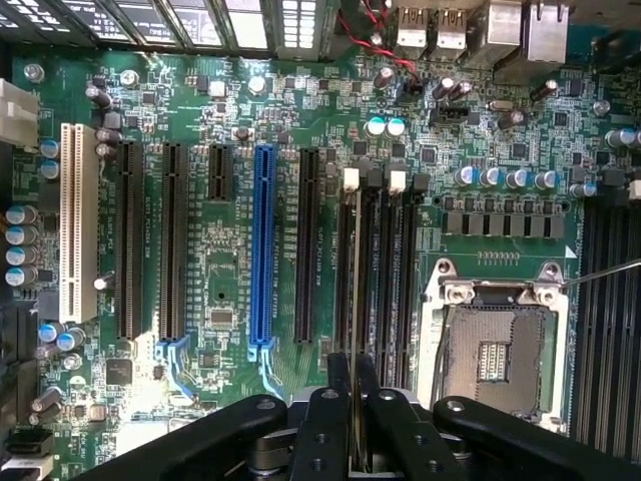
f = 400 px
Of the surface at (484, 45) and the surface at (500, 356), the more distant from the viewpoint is the surface at (500, 356).
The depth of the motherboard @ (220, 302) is 7.4 in.
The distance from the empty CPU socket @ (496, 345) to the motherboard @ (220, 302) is 5.4 in.
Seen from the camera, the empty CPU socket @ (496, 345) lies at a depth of 7.7 in.
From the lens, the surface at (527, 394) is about 7.8 in away.
